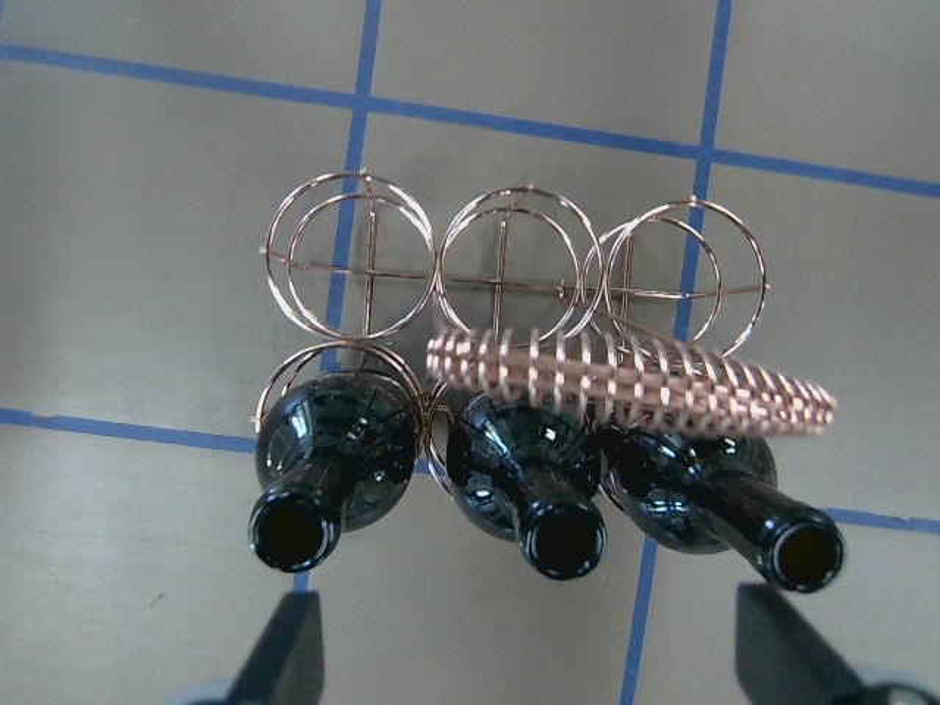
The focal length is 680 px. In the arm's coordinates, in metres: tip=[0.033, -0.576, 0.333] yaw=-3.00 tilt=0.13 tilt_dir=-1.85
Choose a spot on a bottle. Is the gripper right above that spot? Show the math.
Bottle: pixel (338, 439)
Spot straight below the gripper: (487, 497)
Gap right in the image ≈ -0.060 m
Gap up in the image ≈ 0.028 m
Image right, in the arm's axes = (cos(yaw), sin(yaw)) = (cos(-3.00), sin(-3.00)) = (-0.990, -0.141)
Image up, in the arm's axes = (-sin(yaw), cos(yaw)) = (0.141, -0.990)
Move = gap right · image right + gap up · image up = -0.060 · (-0.990, -0.141) + 0.028 · (0.141, -0.990) = (0.063, -0.019) m
New position = tip + move = (0.033, -0.576) + (0.063, -0.019) = (0.096, -0.595) m
Distance to move = √(0.063² + (-0.019)²) = 0.066 m
Lined up (within 0.02 m)? 0.066 ≥ 0.02, so no
